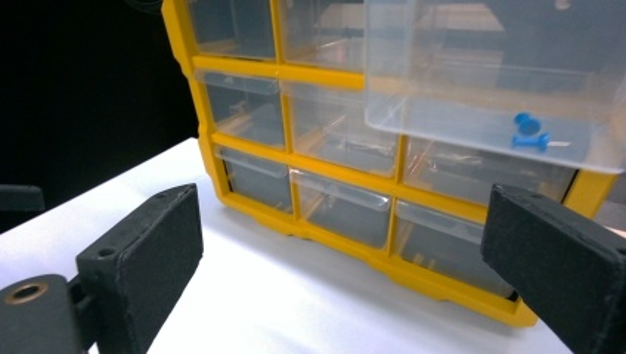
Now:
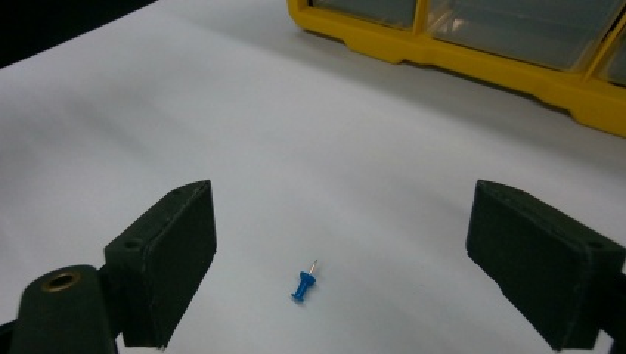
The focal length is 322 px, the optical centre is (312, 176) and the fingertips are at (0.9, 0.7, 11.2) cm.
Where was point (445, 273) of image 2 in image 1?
out of view
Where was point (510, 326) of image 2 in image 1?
out of view
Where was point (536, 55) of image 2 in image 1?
[362, 239]
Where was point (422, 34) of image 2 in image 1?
[301, 219]
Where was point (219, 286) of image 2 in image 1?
out of view
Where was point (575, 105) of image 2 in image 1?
[387, 272]
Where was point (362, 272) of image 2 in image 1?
out of view
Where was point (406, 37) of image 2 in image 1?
[291, 221]
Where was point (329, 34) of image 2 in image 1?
[244, 212]
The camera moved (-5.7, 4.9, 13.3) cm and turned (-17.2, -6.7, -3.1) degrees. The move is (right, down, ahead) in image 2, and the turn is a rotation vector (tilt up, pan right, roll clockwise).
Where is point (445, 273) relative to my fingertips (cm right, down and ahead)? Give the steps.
In image 1: out of view, so can't triangulate
Depth by eye: about 16.0 cm
Right of the camera = (x - centre x) * depth / focal length = (445 - 312) * 16.0 / 322 = 6.6 cm
Down from the camera = (y - centre y) * depth / focal length = (273 - 176) * 16.0 / 322 = 4.8 cm
Offset = (right, down, depth) - fingertips = (6.6, 4.8, 16.0) - (0.9, 0.7, 11.2) = (5.7, 4.1, 4.8) cm
Is that point where the fingertips would close? no
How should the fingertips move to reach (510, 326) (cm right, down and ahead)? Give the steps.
In image 1: out of view, so can't triangulate
Depth by eye: about 14.2 cm
Right of the camera = (x - centre x) * depth / focal length = (510 - 312) * 14.2 / 322 = 8.7 cm
Down from the camera = (y - centre y) * depth / focal length = (326 - 176) * 14.2 / 322 = 6.6 cm
Offset = (right, down, depth) - fingertips = (8.7, 6.6, 14.2) - (0.9, 0.7, 11.2) = (7.8, 5.9, 3.0) cm
Is that point where the fingertips would close? no
